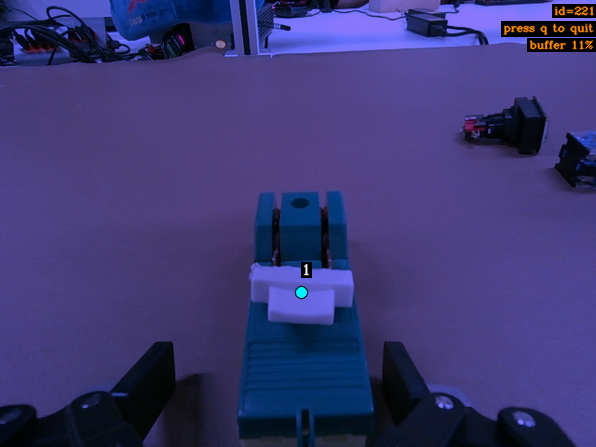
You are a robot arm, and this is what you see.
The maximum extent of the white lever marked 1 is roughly 37 mm.
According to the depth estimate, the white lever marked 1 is 127 mm from the camera.
